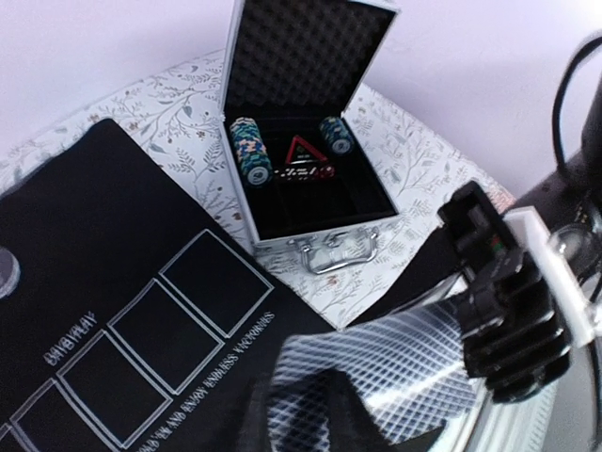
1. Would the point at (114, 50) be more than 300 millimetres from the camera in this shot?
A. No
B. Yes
B. Yes
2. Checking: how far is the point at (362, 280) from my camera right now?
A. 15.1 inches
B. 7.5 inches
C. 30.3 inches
A. 15.1 inches
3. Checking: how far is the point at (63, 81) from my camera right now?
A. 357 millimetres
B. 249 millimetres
A. 357 millimetres
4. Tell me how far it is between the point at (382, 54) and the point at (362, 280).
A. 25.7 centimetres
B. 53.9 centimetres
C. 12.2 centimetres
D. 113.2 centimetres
B. 53.9 centimetres
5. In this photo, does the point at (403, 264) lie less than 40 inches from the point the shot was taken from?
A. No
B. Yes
B. Yes
